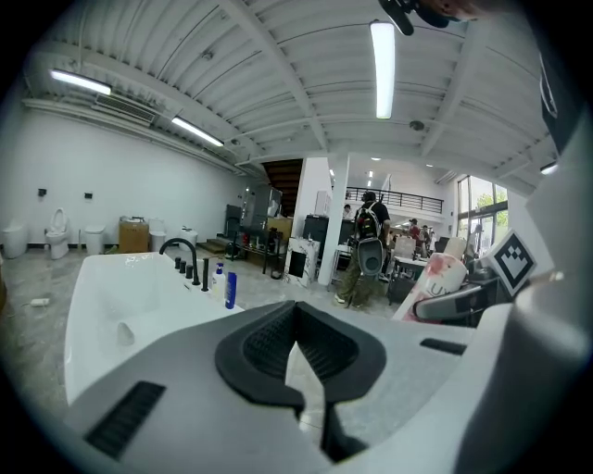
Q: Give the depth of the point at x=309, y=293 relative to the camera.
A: Roughly 2.2 m
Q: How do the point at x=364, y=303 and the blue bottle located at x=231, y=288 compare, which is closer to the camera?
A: The blue bottle located at x=231, y=288
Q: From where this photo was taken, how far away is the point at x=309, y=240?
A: Roughly 2.4 m
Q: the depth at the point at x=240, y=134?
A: Roughly 2.3 m
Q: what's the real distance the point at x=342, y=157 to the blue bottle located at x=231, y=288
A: Roughly 2.9 m
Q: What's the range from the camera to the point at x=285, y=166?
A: Roughly 3.7 m
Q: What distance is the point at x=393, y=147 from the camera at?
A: Roughly 2.1 m
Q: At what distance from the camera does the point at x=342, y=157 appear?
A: Roughly 2.5 m
